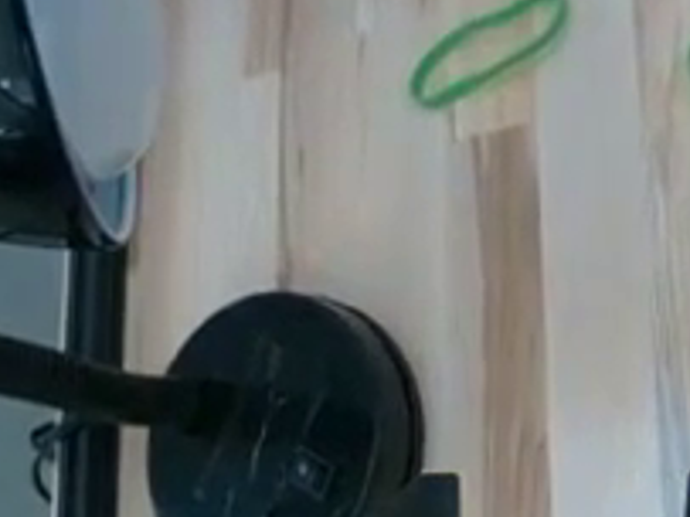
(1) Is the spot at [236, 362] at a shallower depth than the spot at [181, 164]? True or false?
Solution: True
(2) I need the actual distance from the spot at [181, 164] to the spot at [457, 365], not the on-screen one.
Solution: ~19.2 cm
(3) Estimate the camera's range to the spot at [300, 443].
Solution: ~43.5 cm
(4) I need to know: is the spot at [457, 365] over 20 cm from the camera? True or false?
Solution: True
